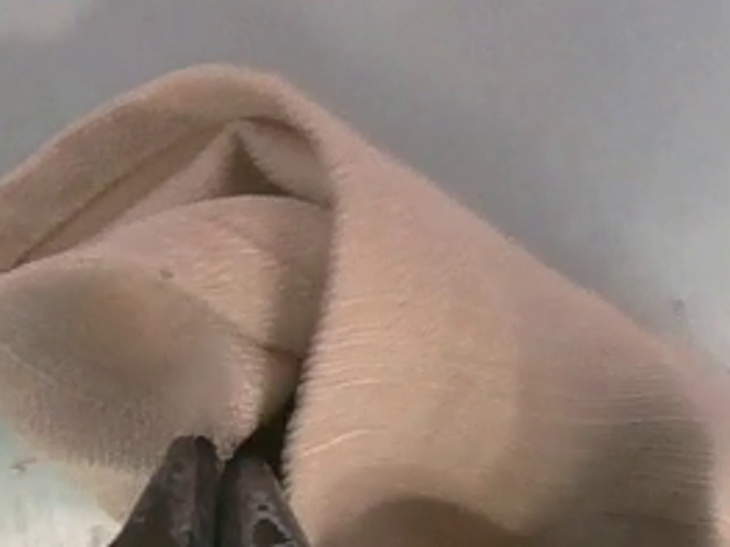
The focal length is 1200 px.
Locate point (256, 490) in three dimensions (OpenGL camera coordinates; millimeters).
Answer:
(-12, -23, -125)

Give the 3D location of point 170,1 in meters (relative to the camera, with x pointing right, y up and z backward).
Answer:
(-0.028, 0.038, -0.167)

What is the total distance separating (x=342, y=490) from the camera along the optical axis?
145 mm

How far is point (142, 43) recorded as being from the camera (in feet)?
0.54

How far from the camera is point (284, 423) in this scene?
0.467ft

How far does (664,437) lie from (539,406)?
0.02 metres

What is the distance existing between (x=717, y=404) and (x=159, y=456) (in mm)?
85

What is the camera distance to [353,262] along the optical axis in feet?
0.46

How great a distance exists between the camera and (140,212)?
0.14 meters

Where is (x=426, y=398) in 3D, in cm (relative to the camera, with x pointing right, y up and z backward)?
(0.7, -1.6, -15.0)

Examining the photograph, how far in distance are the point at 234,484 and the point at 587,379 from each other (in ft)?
0.19

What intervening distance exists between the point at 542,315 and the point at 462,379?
0.054 feet

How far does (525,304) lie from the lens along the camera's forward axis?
0.16 metres

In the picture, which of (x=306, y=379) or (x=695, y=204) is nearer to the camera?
(x=306, y=379)

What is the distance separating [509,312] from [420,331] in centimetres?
1.6

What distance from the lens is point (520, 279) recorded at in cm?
16.2

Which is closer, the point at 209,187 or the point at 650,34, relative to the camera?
the point at 209,187

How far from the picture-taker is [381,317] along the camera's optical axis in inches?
5.66

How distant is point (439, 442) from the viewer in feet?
0.50

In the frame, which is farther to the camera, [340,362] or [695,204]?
[695,204]
